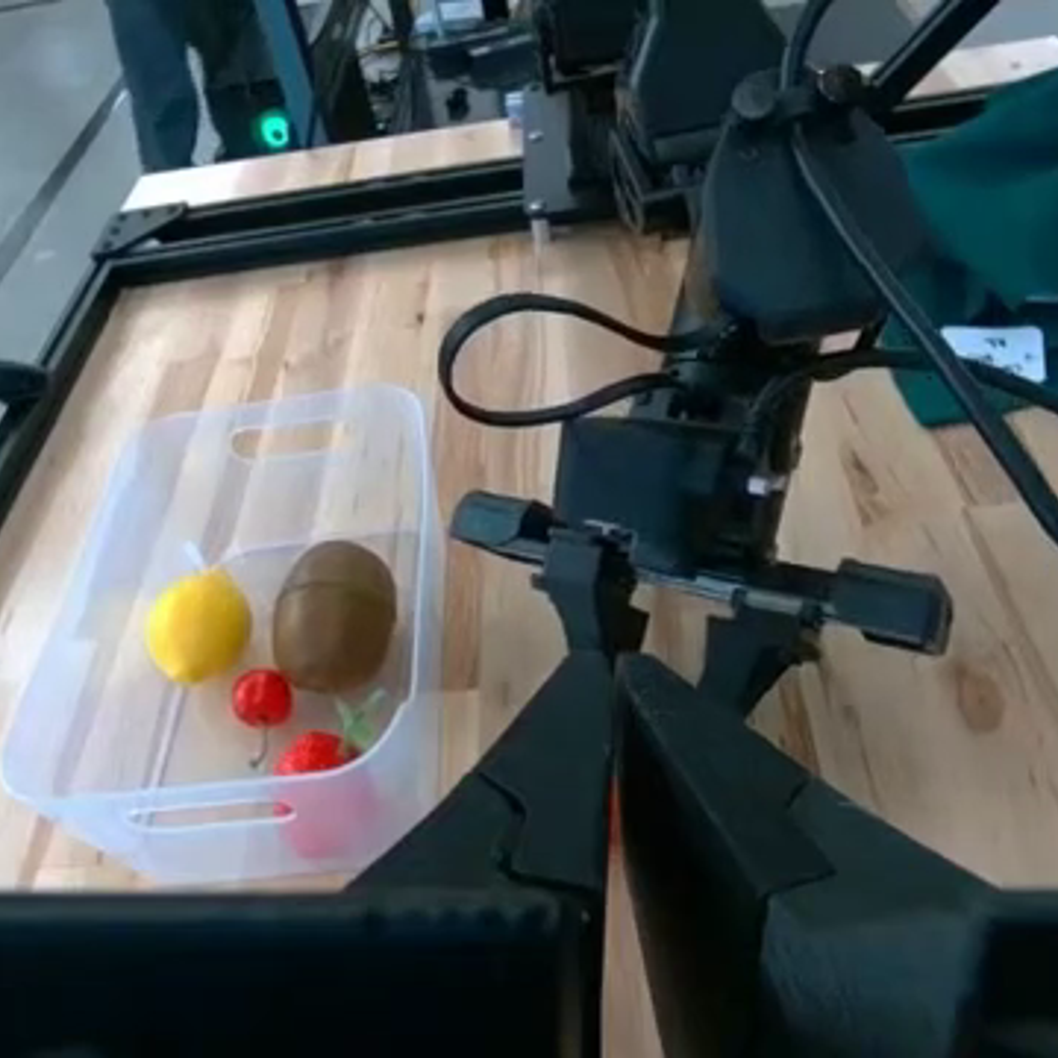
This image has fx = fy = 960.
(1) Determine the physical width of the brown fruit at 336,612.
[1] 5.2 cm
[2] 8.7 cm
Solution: 1
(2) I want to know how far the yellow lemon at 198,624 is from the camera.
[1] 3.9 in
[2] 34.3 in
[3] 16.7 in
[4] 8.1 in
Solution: 3
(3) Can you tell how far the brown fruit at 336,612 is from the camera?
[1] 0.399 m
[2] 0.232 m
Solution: 1
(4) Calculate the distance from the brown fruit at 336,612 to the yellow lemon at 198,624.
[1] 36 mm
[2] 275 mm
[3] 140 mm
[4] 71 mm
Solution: 4
